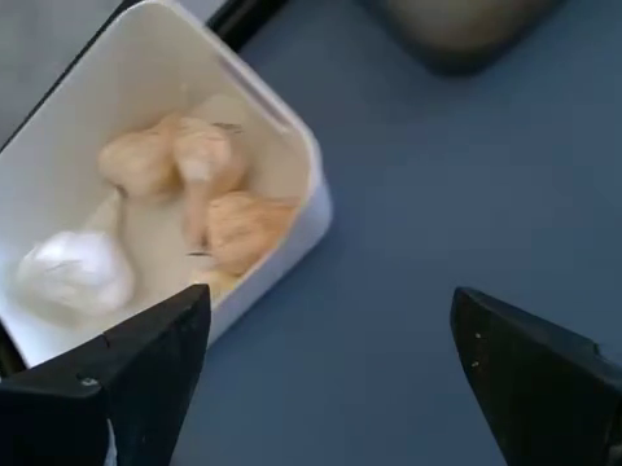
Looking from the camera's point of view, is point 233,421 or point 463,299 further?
point 233,421

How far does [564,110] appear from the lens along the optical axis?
21.9 cm

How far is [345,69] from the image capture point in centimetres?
26.0

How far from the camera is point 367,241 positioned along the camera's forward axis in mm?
238

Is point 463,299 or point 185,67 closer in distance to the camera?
point 463,299

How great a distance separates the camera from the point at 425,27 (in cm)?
21.5

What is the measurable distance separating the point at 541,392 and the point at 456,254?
0.154 meters

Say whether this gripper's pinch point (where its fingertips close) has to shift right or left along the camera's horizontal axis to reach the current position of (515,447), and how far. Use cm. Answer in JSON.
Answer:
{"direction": "right", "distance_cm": 3.5}

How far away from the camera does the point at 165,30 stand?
0.213m

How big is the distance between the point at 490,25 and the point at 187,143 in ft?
0.537

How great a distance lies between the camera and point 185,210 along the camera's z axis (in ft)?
0.793

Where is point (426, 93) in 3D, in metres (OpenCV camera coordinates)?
(0.065, -0.079, 0.242)

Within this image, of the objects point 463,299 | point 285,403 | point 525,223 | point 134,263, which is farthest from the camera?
point 134,263

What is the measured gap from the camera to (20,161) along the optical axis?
21.9 centimetres

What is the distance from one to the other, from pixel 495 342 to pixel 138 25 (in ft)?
0.711

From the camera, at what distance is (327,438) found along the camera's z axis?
0.227 meters

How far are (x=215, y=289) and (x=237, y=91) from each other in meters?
0.118

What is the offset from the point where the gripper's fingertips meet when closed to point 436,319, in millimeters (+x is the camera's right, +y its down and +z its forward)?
(61, 24, 111)

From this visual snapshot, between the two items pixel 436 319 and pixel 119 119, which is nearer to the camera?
pixel 436 319

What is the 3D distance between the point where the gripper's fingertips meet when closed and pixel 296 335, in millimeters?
138

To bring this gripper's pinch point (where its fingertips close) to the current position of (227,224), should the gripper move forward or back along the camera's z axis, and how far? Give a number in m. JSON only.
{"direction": "forward", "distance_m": 0.105}

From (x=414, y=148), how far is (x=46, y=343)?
249mm

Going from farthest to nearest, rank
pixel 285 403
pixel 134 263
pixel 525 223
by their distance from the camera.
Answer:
pixel 134 263, pixel 285 403, pixel 525 223

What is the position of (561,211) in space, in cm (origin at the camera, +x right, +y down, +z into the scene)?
(12.2, -1.0, 21.2)

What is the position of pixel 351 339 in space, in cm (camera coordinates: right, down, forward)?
(2.2, 5.9, 23.2)

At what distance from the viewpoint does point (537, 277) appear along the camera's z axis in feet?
0.689

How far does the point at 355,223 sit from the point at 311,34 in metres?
0.129
